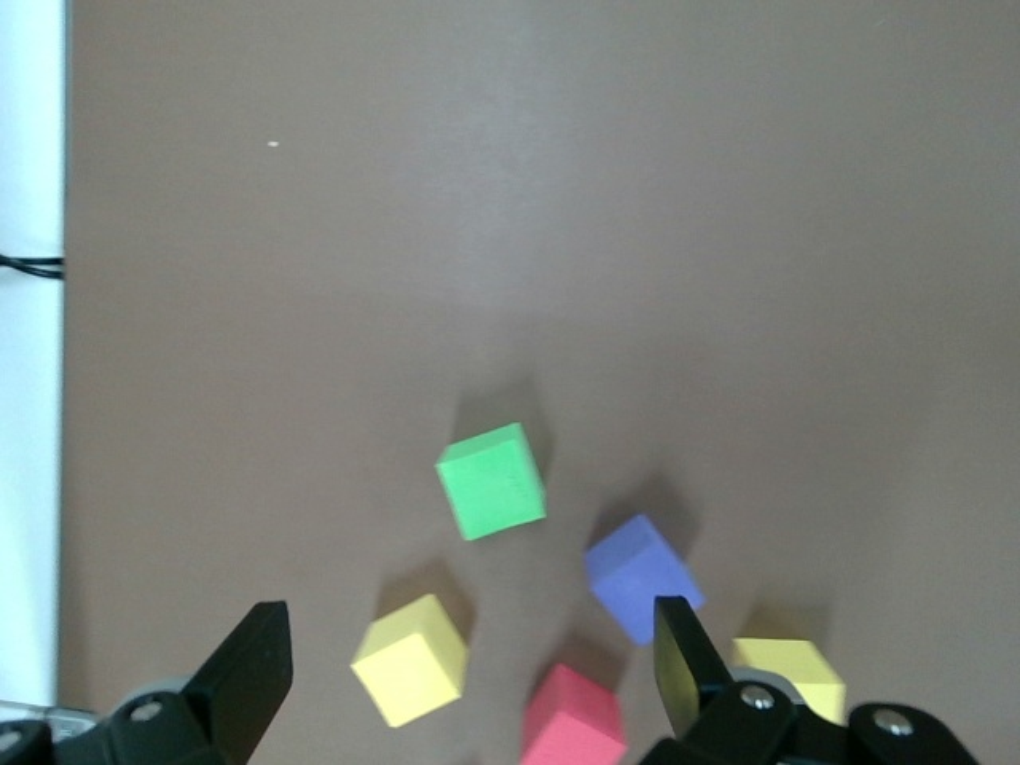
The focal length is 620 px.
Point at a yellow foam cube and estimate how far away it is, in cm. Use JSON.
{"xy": [408, 662], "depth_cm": 46.1}
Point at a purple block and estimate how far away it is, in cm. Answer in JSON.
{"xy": [635, 566], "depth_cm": 44.5}
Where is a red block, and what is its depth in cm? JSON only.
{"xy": [571, 717], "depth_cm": 46.5}
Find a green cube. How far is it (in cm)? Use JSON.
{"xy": [490, 477], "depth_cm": 43.9}
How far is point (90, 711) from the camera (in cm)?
55.1
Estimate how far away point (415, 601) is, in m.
0.519
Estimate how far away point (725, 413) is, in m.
0.486
